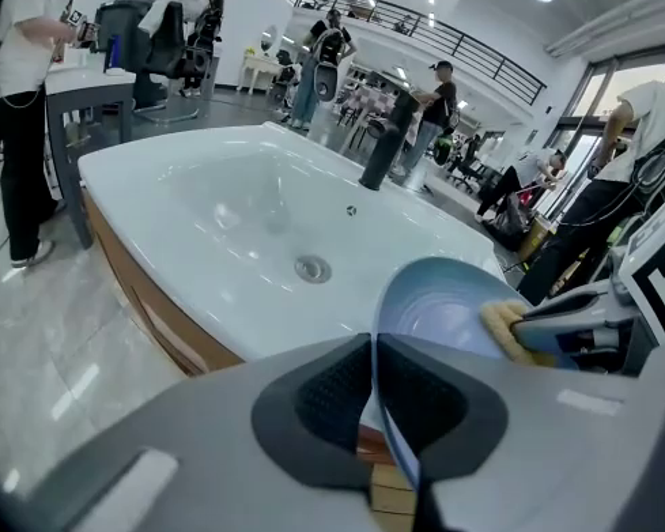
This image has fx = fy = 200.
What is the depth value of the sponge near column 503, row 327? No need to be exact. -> 17 cm
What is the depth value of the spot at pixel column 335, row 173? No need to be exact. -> 37 cm
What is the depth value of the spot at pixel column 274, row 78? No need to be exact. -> 291 cm
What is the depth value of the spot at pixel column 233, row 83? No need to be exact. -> 274 cm
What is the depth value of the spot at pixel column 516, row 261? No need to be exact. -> 175 cm
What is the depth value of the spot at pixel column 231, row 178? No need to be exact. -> 28 cm
